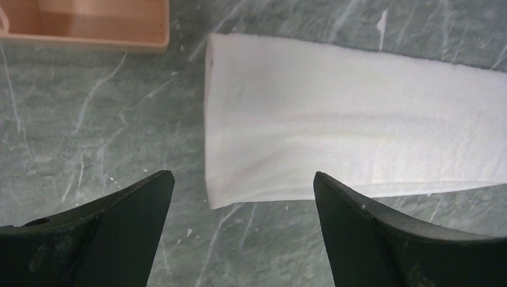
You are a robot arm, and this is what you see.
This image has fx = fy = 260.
**What's the horizontal offset of the white towel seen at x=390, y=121 from the tool tip in this view? Use cm.**
From here, 15.9 centimetres right.

**Quick check: fingertips to the white towel, along the approach axis, how far? Use cm.**
Still 12.4 centimetres.

